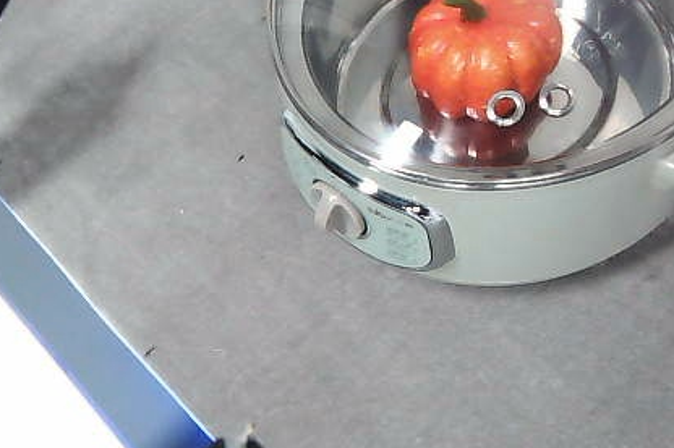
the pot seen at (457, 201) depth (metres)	0.342
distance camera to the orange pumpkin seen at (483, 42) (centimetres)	38.9
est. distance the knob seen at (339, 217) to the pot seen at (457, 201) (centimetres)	7.0
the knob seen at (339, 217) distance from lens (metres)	0.393
